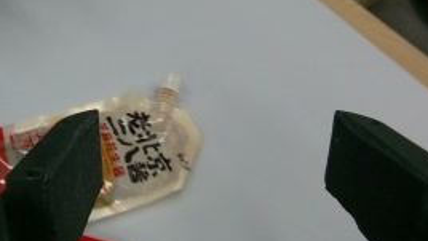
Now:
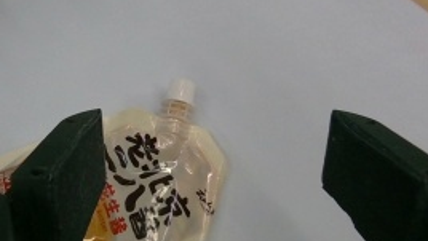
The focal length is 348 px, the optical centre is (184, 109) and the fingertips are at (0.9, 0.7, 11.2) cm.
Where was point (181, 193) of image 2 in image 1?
[166, 155]
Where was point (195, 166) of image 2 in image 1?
[177, 137]
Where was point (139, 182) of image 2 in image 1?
[135, 145]
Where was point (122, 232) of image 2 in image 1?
[121, 176]
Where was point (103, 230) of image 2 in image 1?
[107, 173]
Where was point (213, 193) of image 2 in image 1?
[190, 156]
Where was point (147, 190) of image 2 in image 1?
[141, 151]
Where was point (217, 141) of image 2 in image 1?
[195, 120]
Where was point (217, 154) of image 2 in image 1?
[195, 129]
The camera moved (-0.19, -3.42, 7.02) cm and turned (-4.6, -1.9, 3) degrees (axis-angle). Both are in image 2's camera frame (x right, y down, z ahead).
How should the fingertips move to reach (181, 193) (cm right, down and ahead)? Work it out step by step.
Same point in image 1: (166, 155)
Lens distortion: small
With the camera's turn undone = (166, 155) rotated by (4.6, 1.9, -3) degrees = (179, 127)
Disparity in y = 127 - 193 = -66 px
Pixels from centre = 127 - 109 = 18 px
Depth = (focal length × move down - pixels from centre × move ahead) / disparity = (348 × (-3.42) - 18 × 7.02) / (-66) = (-1190.16 - 126.36) / (-66) = -1316.52 / (-66) = 19.9 cm
Right of the camera = (x - centre x) × depth / focal length = (181 - 184) × 19.9 / 348 = -0.2 cm
Down from the camera = (y - centre y) × depth / focal length = (193 - 109) × 19.9 / 348 = 4.8 cm
Offset = (right, down, depth) - fingertips = (-0.2, 4.8, 19.9) - (0.9, 0.7, 11.2) = (-1.1, 4.1, 8.7) cm
Between the fingers? no
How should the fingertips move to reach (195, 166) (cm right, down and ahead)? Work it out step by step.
Same point in image 1: (177, 137)
Lens distortion: small
With the camera's turn undone = (177, 137) rotated by (4.6, 1.9, -3) degrees = (189, 109)
Disparity in y = 109 - 166 = -57 px
Pixels from centre = 109 - 109 = 0 px
Depth = (focal length × move down - pixels from centre × move ahead) / disparity = (348 × (-3.42) - 0 × 7.02) / (-57) = (-1190.16 - 0) / (-57) = -1190.16 / (-57) = 20.9 cm
Right of the camera = (x - centre x) × depth / focal length = (195 - 184) × 20.9 / 348 = 0.7 cm
Down from the camera = (y - centre y) × depth / focal length = (166 - 109) × 20.9 / 348 = 3.4 cm
Offset = (right, down, depth) - fingertips = (0.7, 3.4, 20.9) - (0.9, 0.7, 11.2) = (-0.2, 2.7, 9.7) cm
Between the fingers? no
